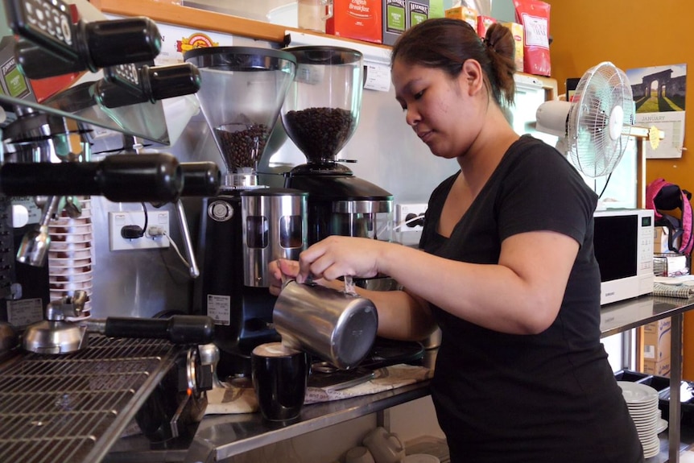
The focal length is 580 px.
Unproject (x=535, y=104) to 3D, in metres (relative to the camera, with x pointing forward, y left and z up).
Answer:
(2.17, -0.71, 0.48)

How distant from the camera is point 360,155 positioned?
1.67m

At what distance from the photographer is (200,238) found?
118cm

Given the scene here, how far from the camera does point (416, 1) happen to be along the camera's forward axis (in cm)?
172

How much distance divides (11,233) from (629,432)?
1.03 metres

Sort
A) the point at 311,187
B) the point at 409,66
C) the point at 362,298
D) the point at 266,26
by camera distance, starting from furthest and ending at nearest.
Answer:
1. the point at 266,26
2. the point at 311,187
3. the point at 409,66
4. the point at 362,298

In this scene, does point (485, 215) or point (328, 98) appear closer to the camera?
point (485, 215)

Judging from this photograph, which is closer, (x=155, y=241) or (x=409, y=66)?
(x=409, y=66)

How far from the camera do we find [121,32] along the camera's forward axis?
0.46 m

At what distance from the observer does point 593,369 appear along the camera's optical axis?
92 centimetres

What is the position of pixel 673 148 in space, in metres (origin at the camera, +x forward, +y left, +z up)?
(2.72, -1.53, 0.39)

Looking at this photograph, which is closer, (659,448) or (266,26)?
(266,26)

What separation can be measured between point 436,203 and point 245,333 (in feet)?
1.51

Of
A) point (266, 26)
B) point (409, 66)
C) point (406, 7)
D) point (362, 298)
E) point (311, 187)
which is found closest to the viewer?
point (362, 298)

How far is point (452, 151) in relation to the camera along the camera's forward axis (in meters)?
1.04

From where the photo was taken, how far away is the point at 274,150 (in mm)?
1470

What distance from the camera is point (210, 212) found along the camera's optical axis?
1.08m

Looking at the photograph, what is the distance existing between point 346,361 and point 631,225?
1.48 m

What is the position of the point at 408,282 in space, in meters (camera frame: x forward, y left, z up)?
(0.85, -0.09, -0.07)

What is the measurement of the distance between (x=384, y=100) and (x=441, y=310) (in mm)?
863

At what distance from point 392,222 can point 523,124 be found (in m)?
0.79

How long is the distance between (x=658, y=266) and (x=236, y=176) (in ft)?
6.08

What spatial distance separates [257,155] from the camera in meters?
1.21
